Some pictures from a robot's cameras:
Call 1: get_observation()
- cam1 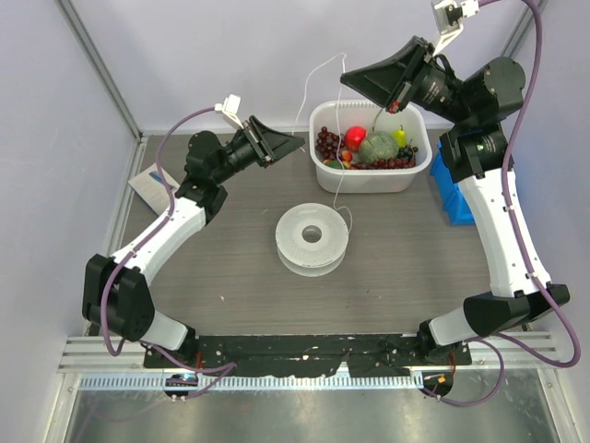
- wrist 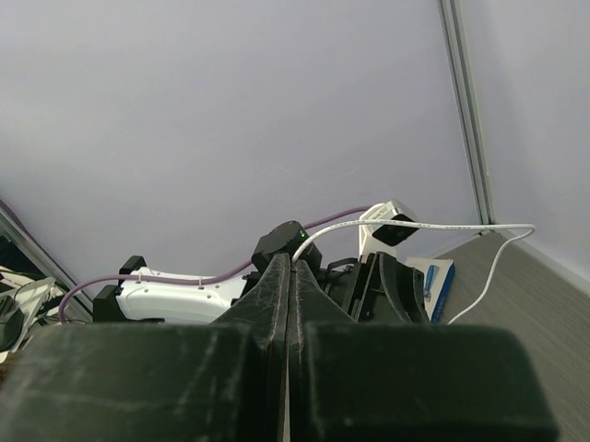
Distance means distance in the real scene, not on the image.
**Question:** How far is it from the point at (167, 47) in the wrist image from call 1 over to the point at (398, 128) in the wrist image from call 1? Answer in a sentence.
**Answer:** Taking depth into account, the point at (167, 47) in the wrist image from call 1 and the point at (398, 128) in the wrist image from call 1 are 52.1 centimeters apart.

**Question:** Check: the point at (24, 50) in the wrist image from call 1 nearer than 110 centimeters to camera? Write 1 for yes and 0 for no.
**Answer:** 1

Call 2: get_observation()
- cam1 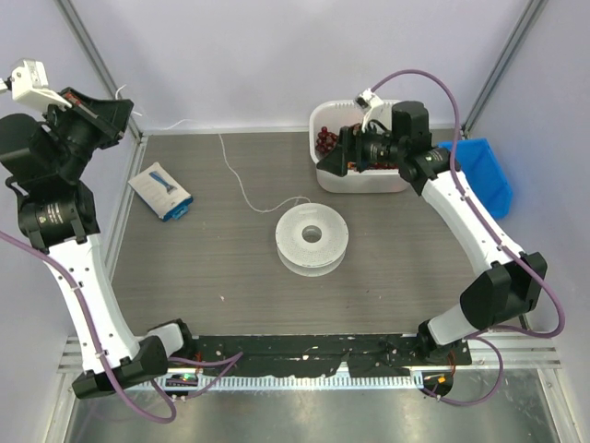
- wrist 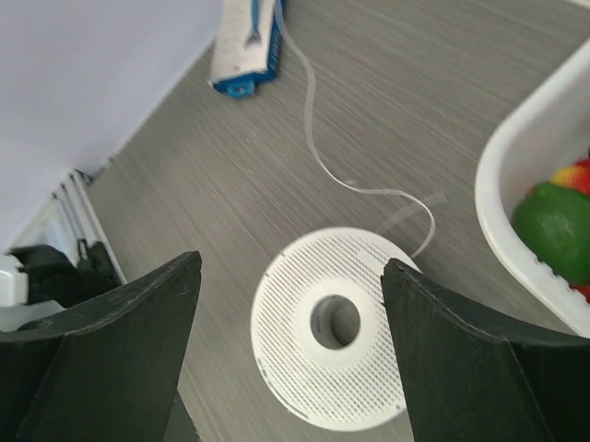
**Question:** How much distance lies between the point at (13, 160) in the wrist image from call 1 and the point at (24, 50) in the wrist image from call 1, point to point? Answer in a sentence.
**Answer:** The point at (24, 50) in the wrist image from call 1 lies at a distance from the point at (13, 160) in the wrist image from call 1 of about 21.6 centimeters.

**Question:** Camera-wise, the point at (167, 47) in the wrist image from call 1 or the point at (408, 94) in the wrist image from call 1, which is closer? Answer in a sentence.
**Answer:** Measured from the camera, the closer of the point at (167, 47) in the wrist image from call 1 and the point at (408, 94) in the wrist image from call 1 is the point at (167, 47) in the wrist image from call 1.

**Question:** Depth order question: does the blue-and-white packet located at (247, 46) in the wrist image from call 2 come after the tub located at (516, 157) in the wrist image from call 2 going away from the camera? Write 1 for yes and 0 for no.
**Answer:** 1

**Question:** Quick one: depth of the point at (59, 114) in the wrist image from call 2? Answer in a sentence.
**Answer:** From the lens, the point at (59, 114) in the wrist image from call 2 is about 68.2 centimeters away.

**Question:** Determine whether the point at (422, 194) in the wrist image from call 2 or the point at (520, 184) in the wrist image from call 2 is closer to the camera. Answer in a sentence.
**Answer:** Looking at the point at (422, 194) in the wrist image from call 2 and the point at (520, 184) in the wrist image from call 2, what sits nearer the lens is the point at (520, 184) in the wrist image from call 2.

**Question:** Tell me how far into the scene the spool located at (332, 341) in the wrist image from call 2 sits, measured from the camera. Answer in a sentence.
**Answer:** The distance between the lens and the spool located at (332, 341) in the wrist image from call 2 is 39.2 centimeters.

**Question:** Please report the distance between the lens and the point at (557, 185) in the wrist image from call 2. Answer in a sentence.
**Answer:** The range from the camera to the point at (557, 185) in the wrist image from call 2 is 28.4 centimeters.

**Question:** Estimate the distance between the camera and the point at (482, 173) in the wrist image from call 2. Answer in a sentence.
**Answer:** The distance from the camera to the point at (482, 173) in the wrist image from call 2 is 26.5 centimeters.

